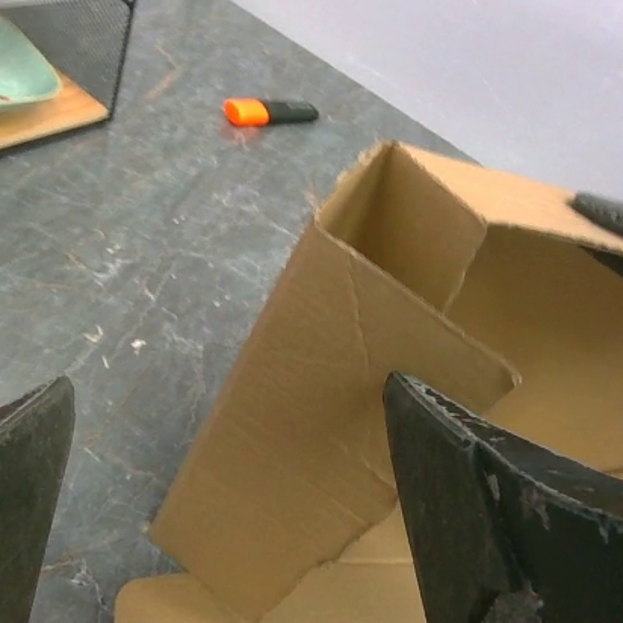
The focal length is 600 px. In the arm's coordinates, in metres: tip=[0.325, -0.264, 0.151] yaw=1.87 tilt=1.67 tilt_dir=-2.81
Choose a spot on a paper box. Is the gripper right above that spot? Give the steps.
Paper box: pixel (446, 272)
Spot straight below the gripper: (133, 591)
Gap right in the image: about 0.053 m
Gap up in the image: about 0.029 m
Image right, in the arm's axes = (cos(yaw), sin(yaw)) = (cos(1.87), sin(1.87)) = (-0.295, 0.956)
Image up, in the arm's axes = (-sin(yaw), cos(yaw)) = (-0.956, -0.295)
Move = gap right * image right + gap up * image up = 0.053 * (-0.295, 0.956) + 0.029 * (-0.956, -0.295) = (-0.043, 0.042) m
Target = tip + move = (0.325, -0.264) + (-0.043, 0.042) = (0.282, -0.222) m
Length of the move = sqrt((-0.043)^2 + 0.042^2) = 0.060 m
Lined up (within 0.02 m)? 0.060 >= 0.02, so no
